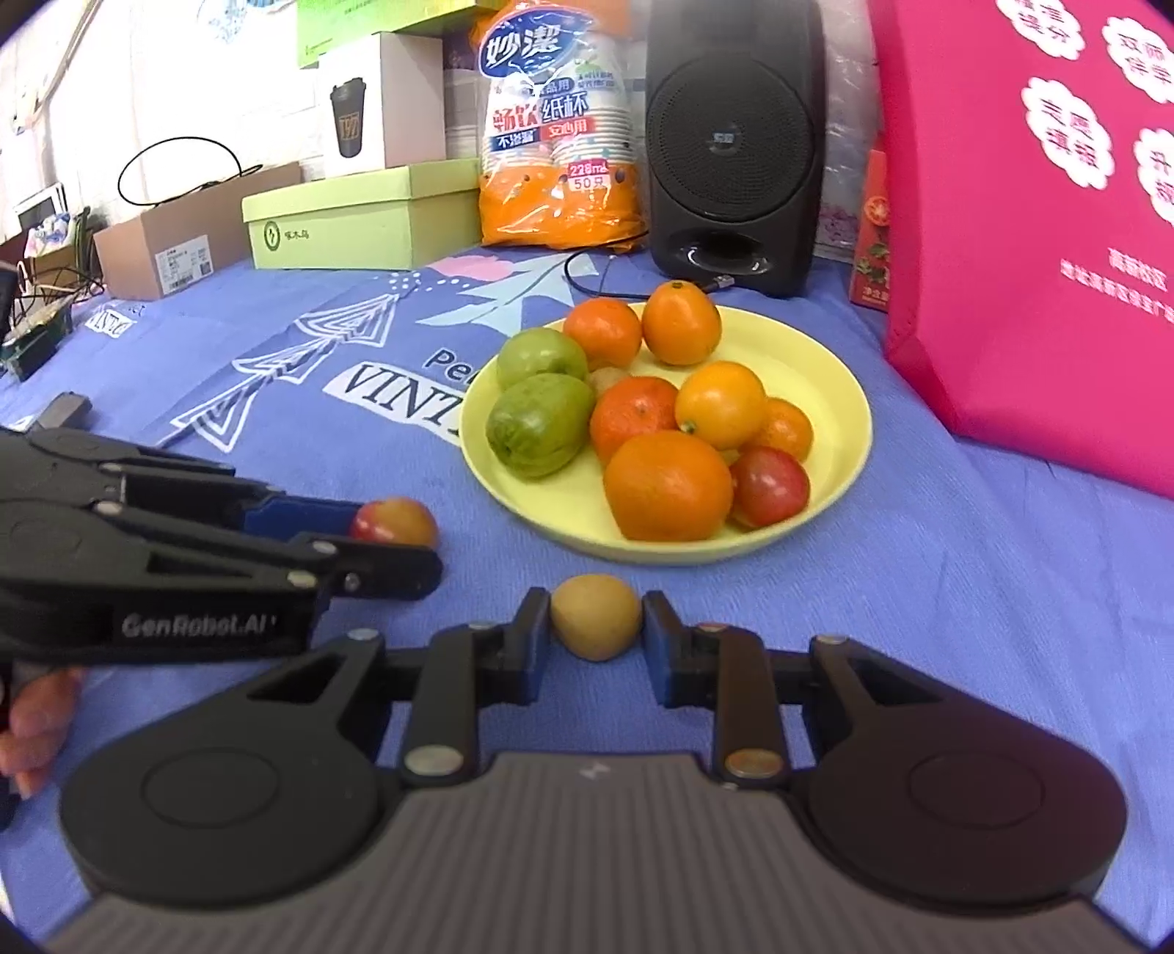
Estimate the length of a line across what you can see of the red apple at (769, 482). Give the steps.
Physical size ≈ 2.7 cm
Edges: (768, 447), (772, 524)
Size in pixels = √((772 - 768)² + (524 - 447)²) = 77 px
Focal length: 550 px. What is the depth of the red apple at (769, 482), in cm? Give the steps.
Distance = focal length × physical size / size in pixels = 550 × 2.7 / 77 = 19.3 cm
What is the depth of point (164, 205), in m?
0.452
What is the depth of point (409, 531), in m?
0.177
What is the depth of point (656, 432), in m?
0.185
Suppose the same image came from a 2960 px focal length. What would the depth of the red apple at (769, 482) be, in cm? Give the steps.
Distance = focal length × physical size / size in pixels = 2960 × 2.7 / 77 = 103.8 cm
